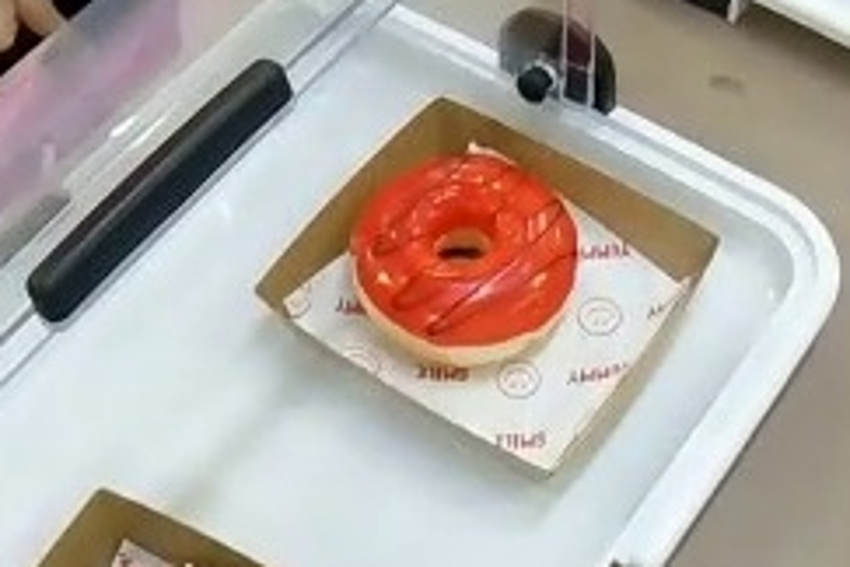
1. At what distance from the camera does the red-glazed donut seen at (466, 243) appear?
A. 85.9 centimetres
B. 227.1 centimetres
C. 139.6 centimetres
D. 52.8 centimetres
D. 52.8 centimetres
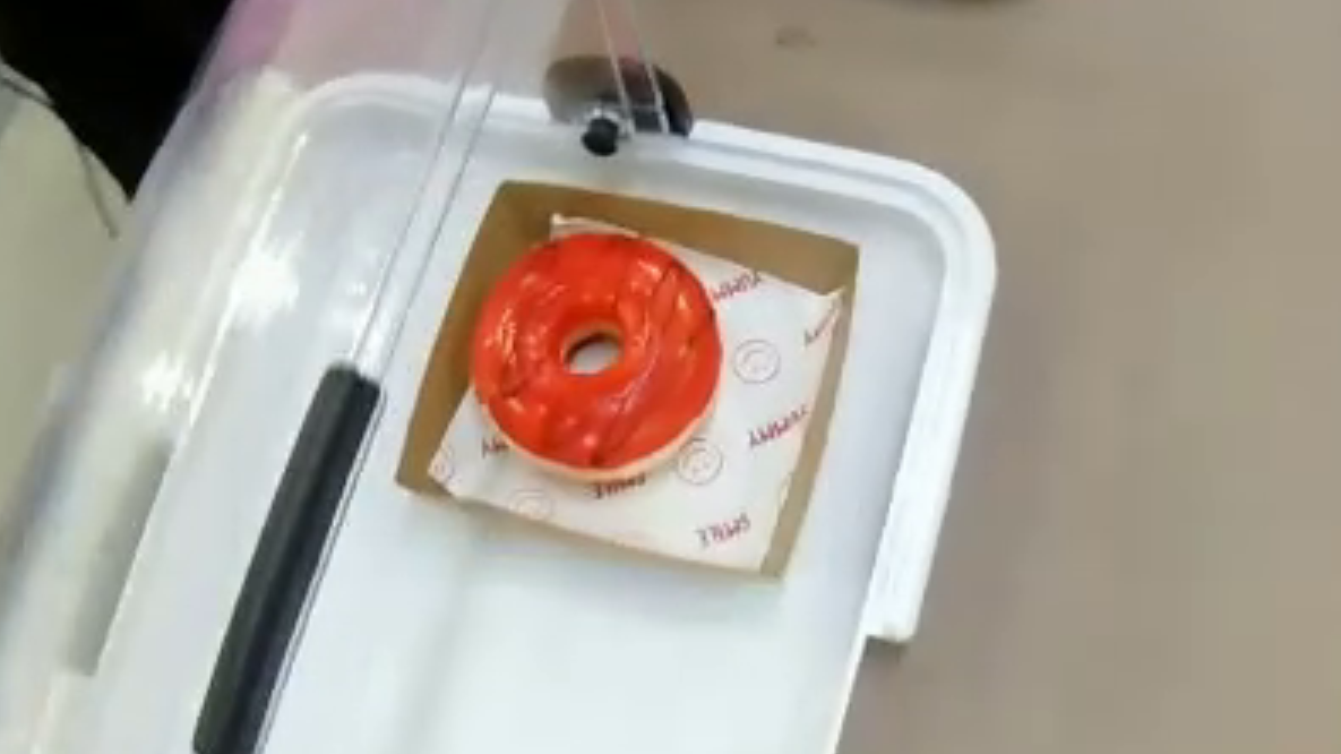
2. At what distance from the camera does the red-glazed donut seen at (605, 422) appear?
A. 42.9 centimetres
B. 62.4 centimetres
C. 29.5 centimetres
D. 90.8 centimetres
A. 42.9 centimetres
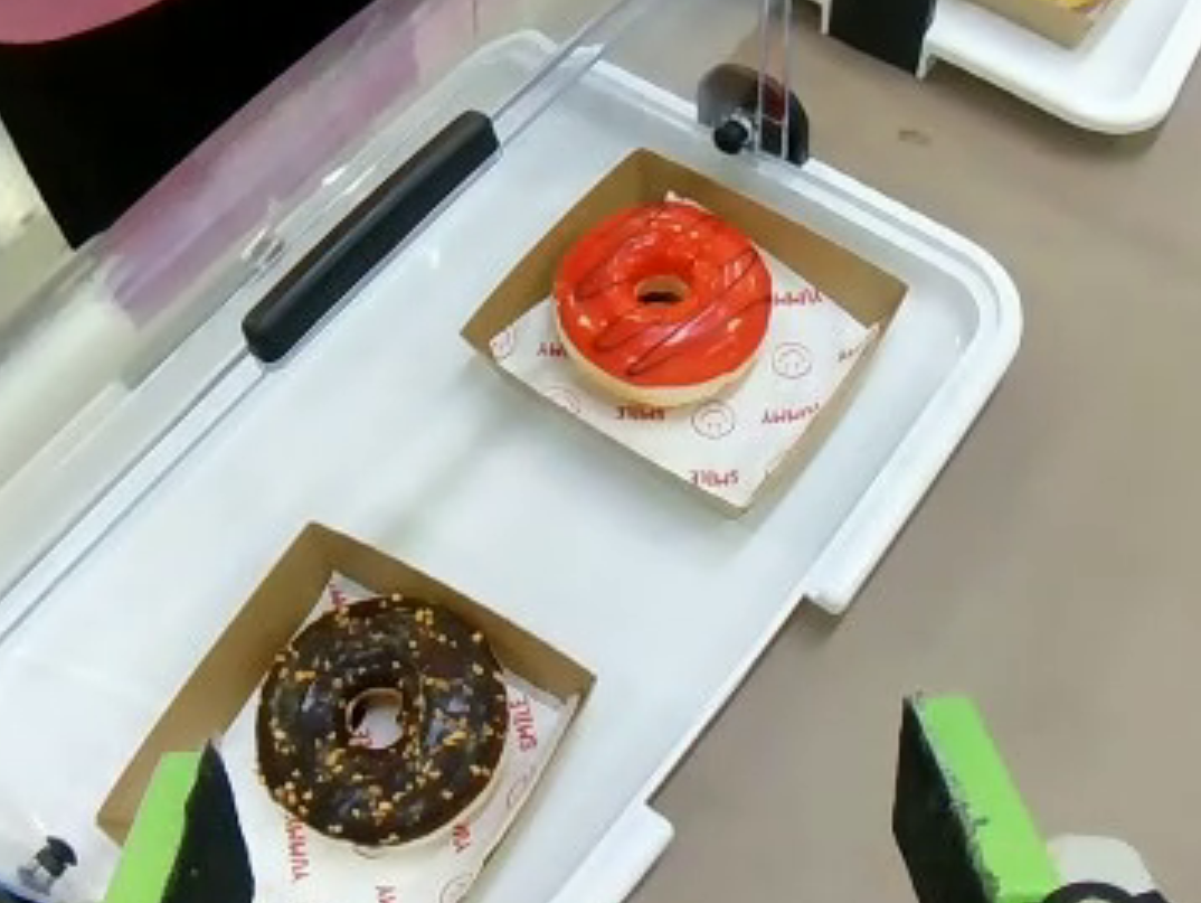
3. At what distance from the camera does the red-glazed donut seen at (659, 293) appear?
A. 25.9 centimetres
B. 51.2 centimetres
B. 51.2 centimetres
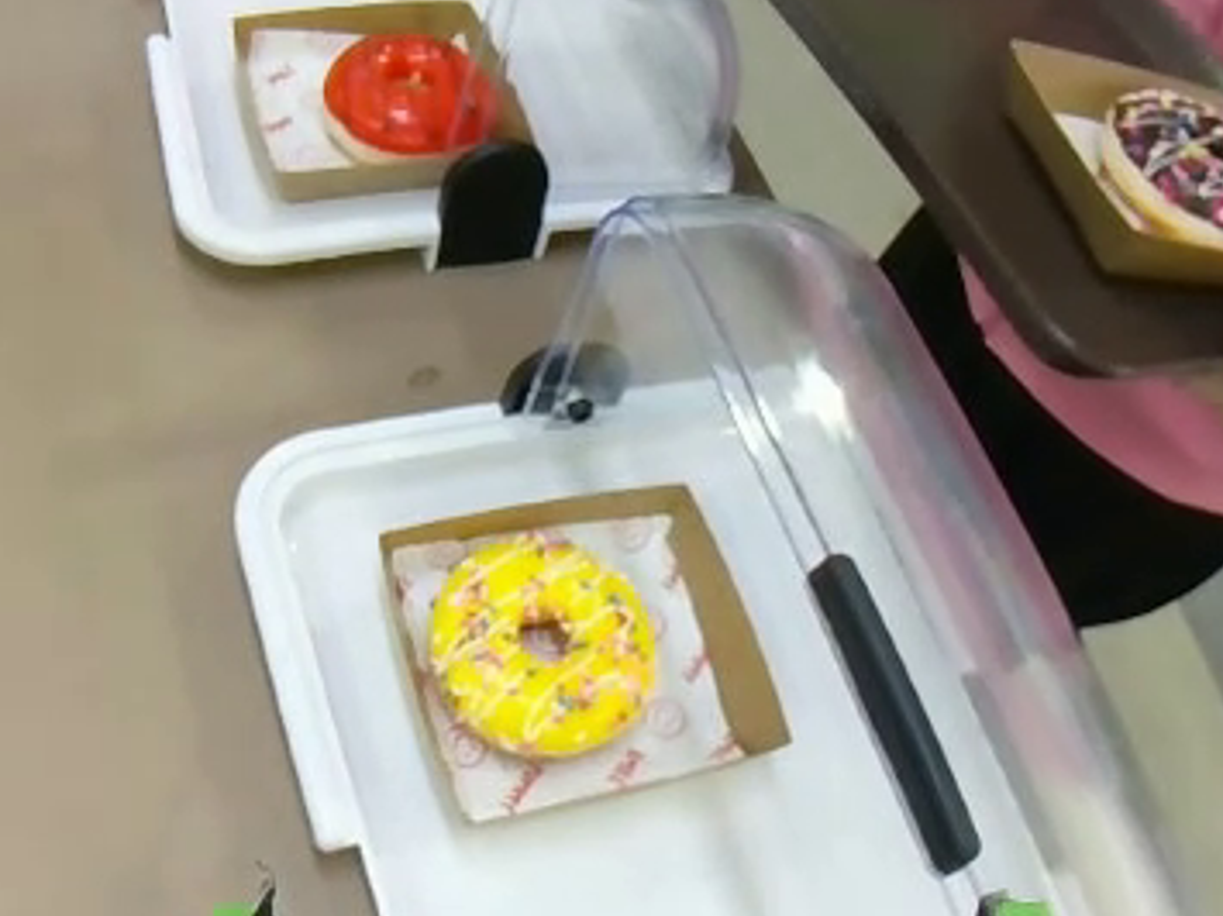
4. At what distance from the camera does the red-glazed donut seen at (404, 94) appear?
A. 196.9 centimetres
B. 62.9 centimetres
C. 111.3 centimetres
B. 62.9 centimetres
